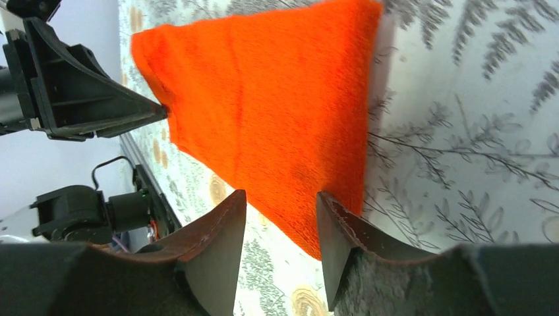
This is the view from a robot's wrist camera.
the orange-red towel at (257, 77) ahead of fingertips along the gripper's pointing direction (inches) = 2.8
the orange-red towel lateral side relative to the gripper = left
